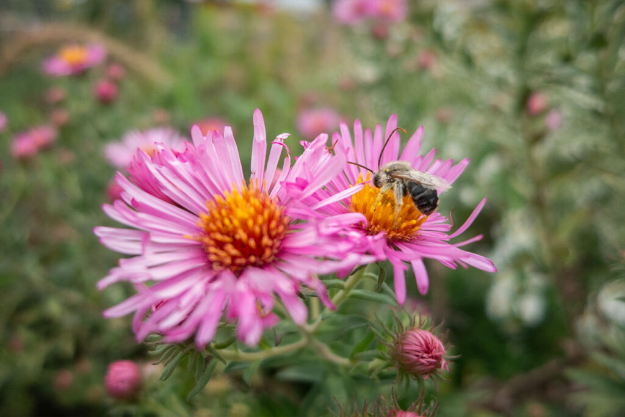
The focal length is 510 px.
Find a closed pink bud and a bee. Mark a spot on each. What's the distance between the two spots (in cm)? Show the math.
Closed pink bud: pixel (419, 353), depth ~ 7.5 cm
Bee: pixel (407, 184), depth ~ 8.1 cm
Difference across the image ~ 2.5 cm
Depth difference = 8.1 - 7.5 = 0.6 cm
Distance = sqrt(difference across the image**2 + depth difference**2) = sqrt(2.5**2 + 0.6**2) = 2.6 cm
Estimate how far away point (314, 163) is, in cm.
7.6
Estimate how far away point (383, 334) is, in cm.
8.2
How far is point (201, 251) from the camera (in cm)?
7.8
